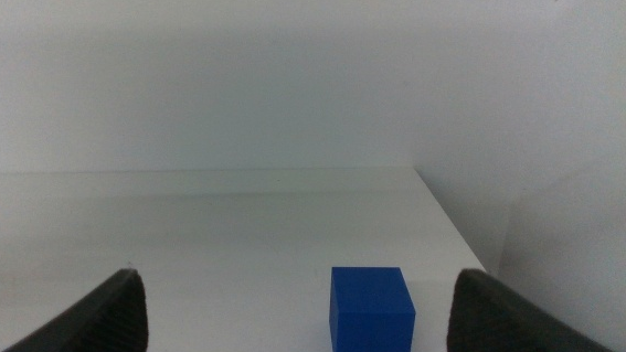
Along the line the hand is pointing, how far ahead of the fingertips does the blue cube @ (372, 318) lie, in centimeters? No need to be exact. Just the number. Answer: 16
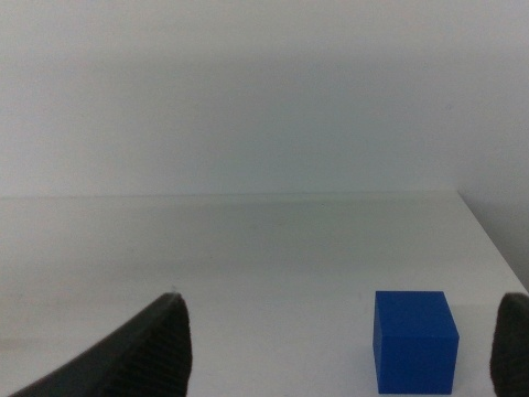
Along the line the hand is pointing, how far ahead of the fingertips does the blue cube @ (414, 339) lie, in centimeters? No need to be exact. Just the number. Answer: 16
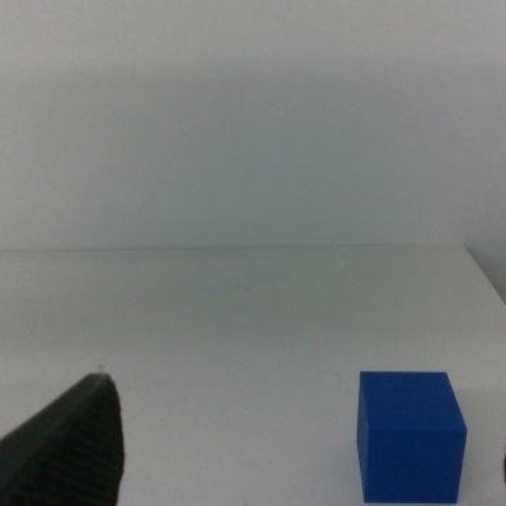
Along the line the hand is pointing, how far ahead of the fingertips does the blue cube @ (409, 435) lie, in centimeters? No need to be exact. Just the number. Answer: 16
